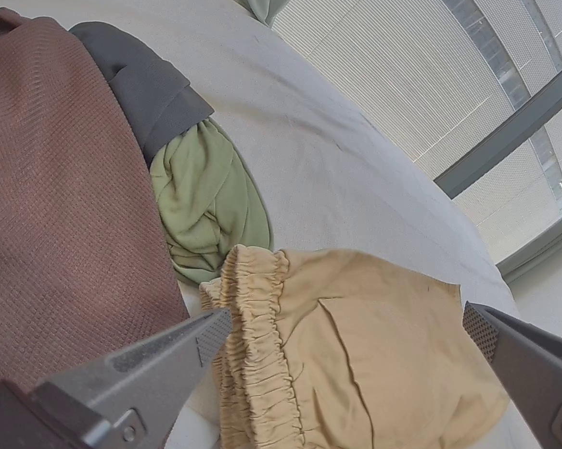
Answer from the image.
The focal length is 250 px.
<question>Tell me the distance between the camera and point 385,8. Measure in centimetres.</question>
<answer>74.9</answer>
<question>What's the camera depth reading for point 534,229 in centimetres?</question>
<answer>131.5</answer>
<question>Estimate depth: point 558,68. Measure in centimetres.</question>
<answer>65.1</answer>
<question>How far away does point 357,371 sit from the point where this was shot in centimetres?</question>
<answer>14.9</answer>
<question>I'd like to know which is nearer the camera: point 140,88 or point 534,237.</question>
<answer>point 140,88</answer>
<question>Can you measure point 140,88 to point 534,237 in centimetres?</question>
<answer>228.3</answer>
<question>What distance separates point 532,319 from the camera in centimetres?</question>
<answer>118.7</answer>
